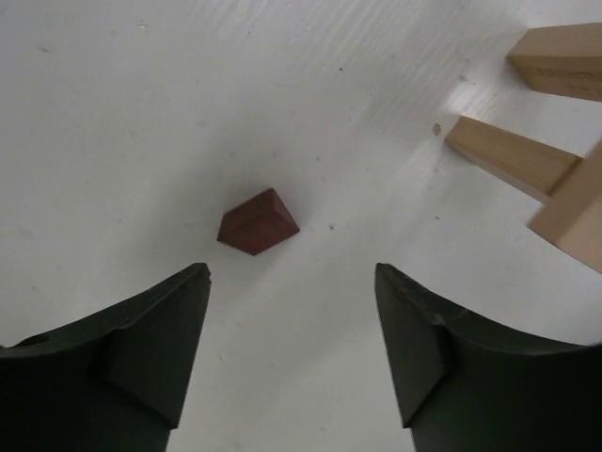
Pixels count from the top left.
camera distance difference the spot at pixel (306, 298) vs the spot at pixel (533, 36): 2.4 in
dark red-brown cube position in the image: (257, 221)
